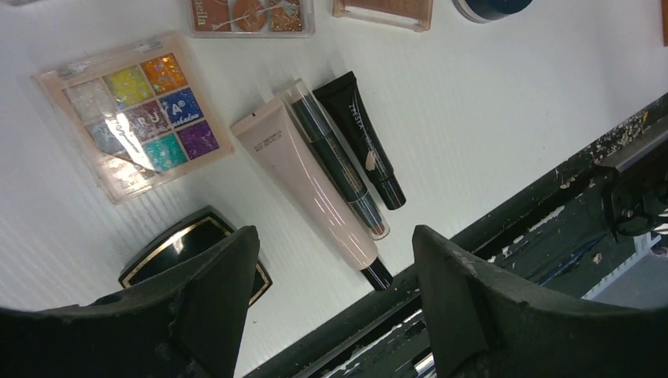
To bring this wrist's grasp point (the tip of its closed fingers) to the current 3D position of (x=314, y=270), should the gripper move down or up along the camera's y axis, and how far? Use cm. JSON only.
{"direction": "down", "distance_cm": 3.9}

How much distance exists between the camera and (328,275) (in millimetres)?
247

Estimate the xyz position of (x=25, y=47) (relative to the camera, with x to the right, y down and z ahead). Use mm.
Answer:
(-151, -69, 163)

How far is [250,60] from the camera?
0.201m

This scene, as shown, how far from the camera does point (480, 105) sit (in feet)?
0.882

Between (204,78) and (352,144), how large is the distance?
96mm

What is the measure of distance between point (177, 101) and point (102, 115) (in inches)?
1.46

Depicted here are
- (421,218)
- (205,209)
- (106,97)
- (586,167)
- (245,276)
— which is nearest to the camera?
(245,276)

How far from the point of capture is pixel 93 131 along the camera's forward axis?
0.572 feet

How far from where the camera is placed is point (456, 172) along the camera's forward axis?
0.896ft

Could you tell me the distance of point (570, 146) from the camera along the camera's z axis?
0.317 meters

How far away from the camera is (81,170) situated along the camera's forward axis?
0.592 ft

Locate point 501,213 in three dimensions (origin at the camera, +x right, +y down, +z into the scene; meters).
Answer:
(0.144, 0.021, 0.302)

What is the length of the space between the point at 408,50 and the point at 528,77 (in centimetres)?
11.8

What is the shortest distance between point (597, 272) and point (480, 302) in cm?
37.9

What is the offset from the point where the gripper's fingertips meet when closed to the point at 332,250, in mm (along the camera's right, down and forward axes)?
(-3, 24, 95)

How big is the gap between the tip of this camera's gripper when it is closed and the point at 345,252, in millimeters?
83

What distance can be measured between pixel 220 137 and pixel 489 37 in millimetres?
214

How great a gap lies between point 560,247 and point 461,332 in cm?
30.7

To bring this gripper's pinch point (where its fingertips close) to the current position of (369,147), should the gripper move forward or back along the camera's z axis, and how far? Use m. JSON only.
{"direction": "forward", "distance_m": 0.072}

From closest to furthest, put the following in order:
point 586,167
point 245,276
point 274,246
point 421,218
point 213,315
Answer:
point 213,315
point 245,276
point 274,246
point 421,218
point 586,167

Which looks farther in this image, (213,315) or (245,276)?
(245,276)

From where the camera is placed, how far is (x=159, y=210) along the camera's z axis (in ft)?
0.650

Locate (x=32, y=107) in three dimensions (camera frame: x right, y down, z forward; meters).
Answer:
(-0.153, -0.041, 0.168)

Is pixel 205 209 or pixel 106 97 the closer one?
pixel 106 97

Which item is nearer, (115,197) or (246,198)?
(115,197)

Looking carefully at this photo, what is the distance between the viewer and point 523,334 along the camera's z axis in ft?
0.199
